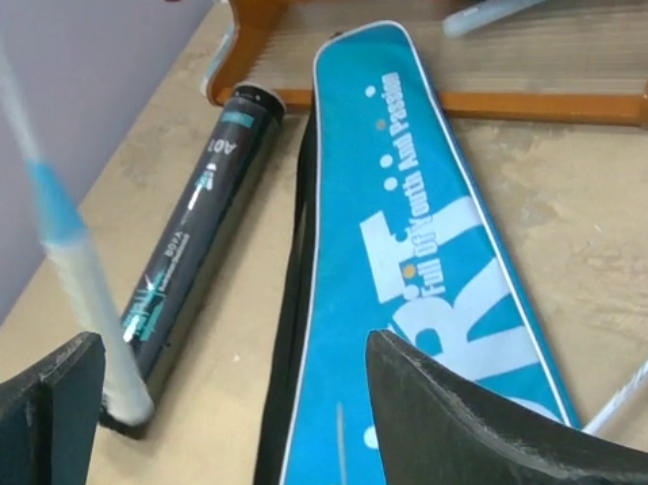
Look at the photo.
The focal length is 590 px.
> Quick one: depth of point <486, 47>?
59.9 cm
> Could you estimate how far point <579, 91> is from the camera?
52.7 cm
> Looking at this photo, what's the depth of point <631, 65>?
51.8 cm
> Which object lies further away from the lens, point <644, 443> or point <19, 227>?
point <19, 227>
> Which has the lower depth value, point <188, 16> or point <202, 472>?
point <202, 472>
